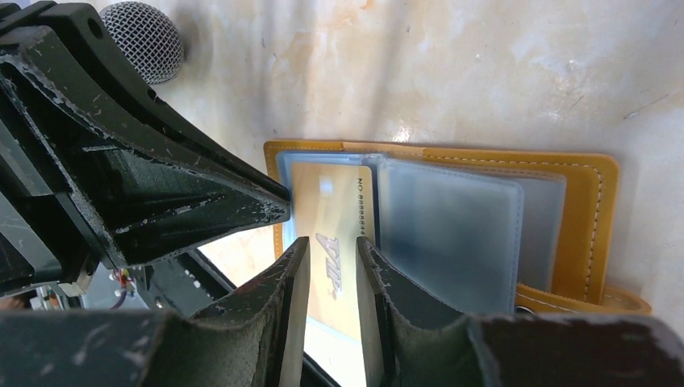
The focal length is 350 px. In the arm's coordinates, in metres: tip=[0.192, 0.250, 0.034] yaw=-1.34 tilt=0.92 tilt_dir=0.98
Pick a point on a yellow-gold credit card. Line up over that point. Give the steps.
Yellow-gold credit card: pixel (331, 187)
Where the gripper would land: (355, 234)
Error right in the image ≈ -0.014 m
Error up in the image ≈ 0.020 m
Image right, in the arm's axes = (cos(yaw), sin(yaw)) = (cos(-1.34), sin(-1.34)) = (0.229, -0.973)
Image up, in the arm's axes = (-sin(yaw), cos(yaw)) = (0.973, 0.229)
Move = error right × image right + error up × image up = -0.014 × (0.229, -0.973) + 0.020 × (0.973, 0.229) = (0.016, 0.018) m
Goal = tip + move = (0.192, 0.250) + (0.016, 0.018) = (0.208, 0.268) m
Distance to move = √(0.016² + 0.018²) = 0.024 m
Already lined up (within 0.02 m)? 0.024 ≥ 0.02, so no
